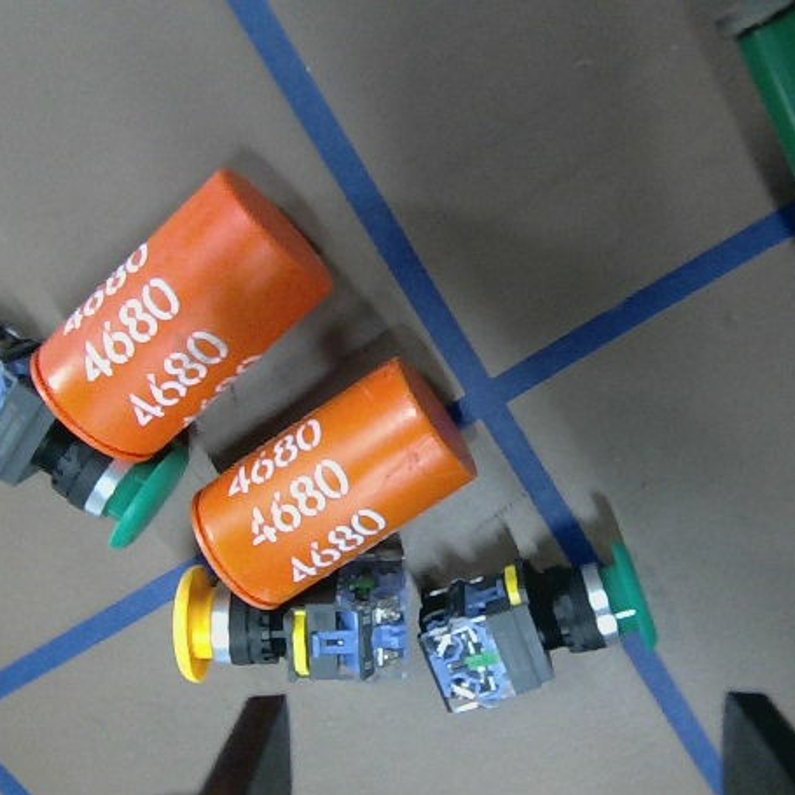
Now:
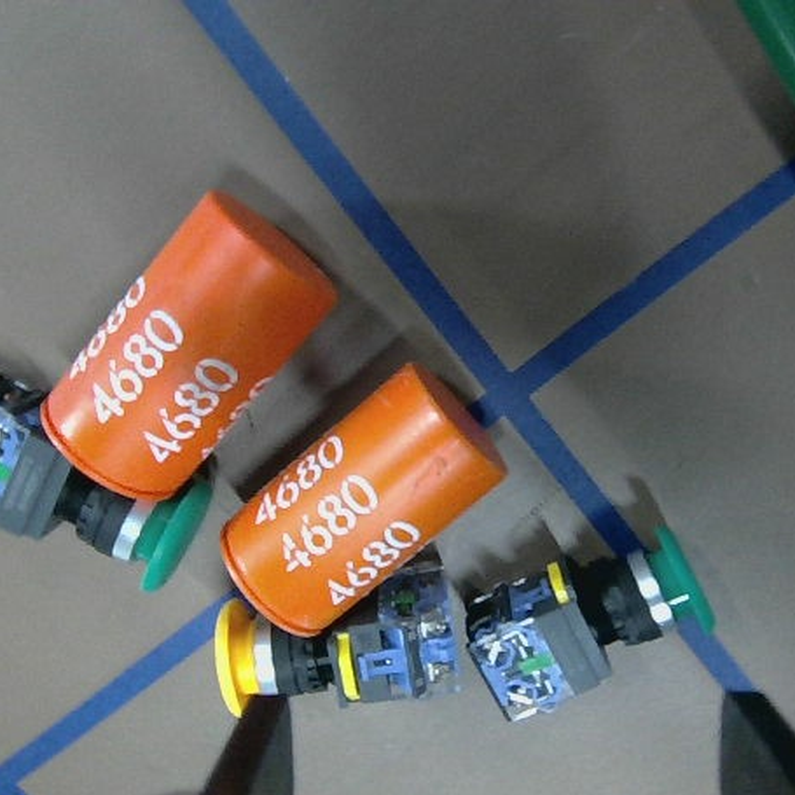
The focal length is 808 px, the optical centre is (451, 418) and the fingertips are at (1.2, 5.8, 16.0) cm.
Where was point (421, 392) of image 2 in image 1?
[403, 387]
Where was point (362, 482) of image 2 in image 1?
[336, 467]
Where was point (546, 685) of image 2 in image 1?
[489, 682]
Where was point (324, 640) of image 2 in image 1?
[281, 614]
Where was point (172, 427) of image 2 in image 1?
[158, 392]
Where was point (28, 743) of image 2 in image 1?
out of view
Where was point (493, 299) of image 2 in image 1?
[483, 306]
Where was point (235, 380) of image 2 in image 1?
[224, 354]
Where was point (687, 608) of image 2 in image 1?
[632, 623]
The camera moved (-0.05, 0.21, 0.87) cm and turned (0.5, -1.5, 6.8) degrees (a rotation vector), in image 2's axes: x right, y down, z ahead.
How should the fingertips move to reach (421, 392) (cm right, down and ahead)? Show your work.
Match in image 1: (403, 387)
Lens distortion: small
Corrected for the turn = (403, 387) rotated by (-0.5, 1.5, -6.8) degrees = (421, 399)
Shift in y = 399 - 392 = 7 px, too small to triangulate
Estimated depth ~ 22.8 cm
Right of the camera = (x - centre x) * depth / focal length = (421 - 451) * 22.8 / 808 = -0.8 cm
Down from the camera = (y - centre y) * depth / focal length = (392 - 418) * 22.8 / 808 = -0.7 cm
From the fingertips = (right, down, depth) - fingertips = (-0.8, -0.7, 22.8) - (1.2, 5.8, 16.0) = (-2.0, -6.5, 6.8) cm
Would closing now pinch that exact spot? no
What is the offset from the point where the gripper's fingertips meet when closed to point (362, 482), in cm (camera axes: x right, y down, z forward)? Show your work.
Match in image 1: (336, 467)
Lens distortion: small
Corrected for the turn = (336, 467) rotated by (-0.5, 1.5, -6.8) degrees = (364, 486)
Shift in y = 486 - 482 = 4 px, too small to triangulate
Estimated depth ~ 22.9 cm
Right of the camera = (x - centre x) * depth / focal length = (362 - 451) * 22.9 / 808 = -2.5 cm
Down from the camera = (y - centre y) * depth / focal length = (482 - 418) * 22.9 / 808 = 1.8 cm
From the fingertips = (right, down, depth) - fingertips = (-2.5, 1.8, 22.9) - (1.2, 5.8, 16.0) = (-3.7, -4.0, 6.9) cm
Would closing now pinch that exact spot? no
